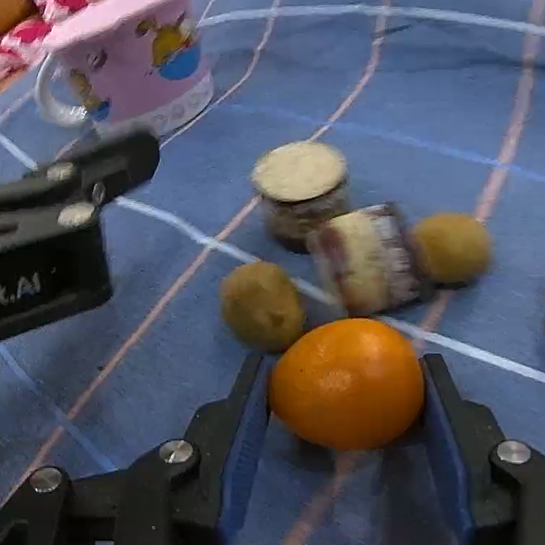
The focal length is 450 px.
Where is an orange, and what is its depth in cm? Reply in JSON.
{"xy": [349, 386], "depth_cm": 9.7}
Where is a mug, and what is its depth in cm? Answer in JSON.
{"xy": [126, 54], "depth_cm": 20.5}
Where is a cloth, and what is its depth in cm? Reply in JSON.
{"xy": [458, 84], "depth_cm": 22.0}
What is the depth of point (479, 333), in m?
0.138
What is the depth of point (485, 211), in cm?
17.2
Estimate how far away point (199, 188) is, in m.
0.203
